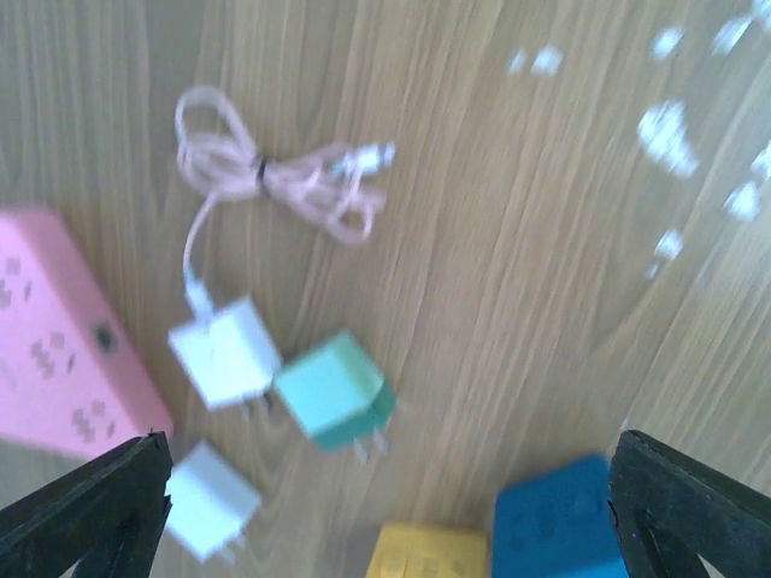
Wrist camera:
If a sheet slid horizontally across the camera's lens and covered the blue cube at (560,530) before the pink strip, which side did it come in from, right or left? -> right
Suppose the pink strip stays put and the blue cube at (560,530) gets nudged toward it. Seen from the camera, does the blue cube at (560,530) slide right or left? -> left
